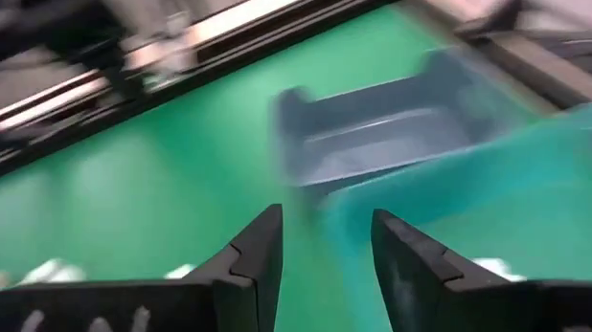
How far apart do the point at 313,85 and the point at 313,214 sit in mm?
159

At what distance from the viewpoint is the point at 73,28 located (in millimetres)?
324

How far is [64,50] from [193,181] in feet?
0.680

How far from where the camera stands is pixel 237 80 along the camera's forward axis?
38.9 centimetres

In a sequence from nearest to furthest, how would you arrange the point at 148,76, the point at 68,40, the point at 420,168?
the point at 420,168
the point at 68,40
the point at 148,76

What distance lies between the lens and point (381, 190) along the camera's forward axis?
18.7 cm

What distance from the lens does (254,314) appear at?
0.214ft

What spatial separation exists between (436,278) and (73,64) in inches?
17.03

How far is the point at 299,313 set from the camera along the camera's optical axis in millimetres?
212

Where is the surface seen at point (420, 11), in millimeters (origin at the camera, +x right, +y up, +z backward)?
(149, 186, -371)

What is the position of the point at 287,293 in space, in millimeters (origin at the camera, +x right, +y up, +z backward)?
(-6, -91, -222)

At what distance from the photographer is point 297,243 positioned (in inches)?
9.58

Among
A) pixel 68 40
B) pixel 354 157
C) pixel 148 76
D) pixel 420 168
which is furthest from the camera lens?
pixel 148 76

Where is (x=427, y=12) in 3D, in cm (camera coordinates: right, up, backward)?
(15.4, 17.9, -36.1)

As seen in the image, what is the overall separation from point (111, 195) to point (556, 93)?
422 mm

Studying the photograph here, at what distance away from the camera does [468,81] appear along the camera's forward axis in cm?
23.6

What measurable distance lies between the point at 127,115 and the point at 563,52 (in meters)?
0.469

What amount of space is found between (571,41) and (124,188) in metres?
0.454

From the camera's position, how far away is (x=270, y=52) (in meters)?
0.401

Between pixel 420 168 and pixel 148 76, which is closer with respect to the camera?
pixel 420 168

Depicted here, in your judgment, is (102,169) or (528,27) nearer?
(528,27)

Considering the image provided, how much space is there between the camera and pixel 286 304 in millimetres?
218

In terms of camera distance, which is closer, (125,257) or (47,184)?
(125,257)
